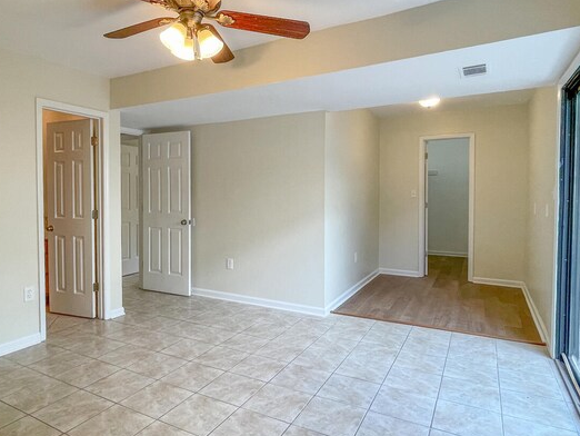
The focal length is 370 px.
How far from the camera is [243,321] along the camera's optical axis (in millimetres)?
3670

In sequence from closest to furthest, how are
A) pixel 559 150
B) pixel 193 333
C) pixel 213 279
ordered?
1. pixel 559 150
2. pixel 193 333
3. pixel 213 279

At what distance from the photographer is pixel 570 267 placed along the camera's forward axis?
2.80 meters

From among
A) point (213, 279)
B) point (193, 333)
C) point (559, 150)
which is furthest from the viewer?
point (213, 279)

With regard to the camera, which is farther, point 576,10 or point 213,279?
point 213,279

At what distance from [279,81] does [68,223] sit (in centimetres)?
263

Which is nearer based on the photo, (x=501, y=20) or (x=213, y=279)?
(x=501, y=20)

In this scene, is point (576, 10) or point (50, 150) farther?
point (50, 150)

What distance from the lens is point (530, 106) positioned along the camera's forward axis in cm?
467

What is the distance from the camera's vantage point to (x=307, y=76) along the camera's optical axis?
259 cm

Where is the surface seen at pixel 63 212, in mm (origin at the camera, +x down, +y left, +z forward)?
(-53, 2346, 3680)

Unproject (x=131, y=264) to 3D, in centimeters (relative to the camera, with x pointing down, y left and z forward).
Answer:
(73, 252, 574)

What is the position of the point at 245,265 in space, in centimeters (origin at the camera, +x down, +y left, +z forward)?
(54, 52, 423)

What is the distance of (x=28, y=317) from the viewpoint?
2.99 meters

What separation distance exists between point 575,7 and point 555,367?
2.37 metres

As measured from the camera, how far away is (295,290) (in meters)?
3.98

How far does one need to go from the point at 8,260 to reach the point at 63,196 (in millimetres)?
1025

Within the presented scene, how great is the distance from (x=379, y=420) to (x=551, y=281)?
1.86 m

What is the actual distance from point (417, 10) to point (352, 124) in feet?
7.61

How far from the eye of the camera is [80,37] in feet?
8.26

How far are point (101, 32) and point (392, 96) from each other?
7.54 feet

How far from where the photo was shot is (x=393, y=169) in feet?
19.1

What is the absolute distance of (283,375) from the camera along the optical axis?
8.59 ft
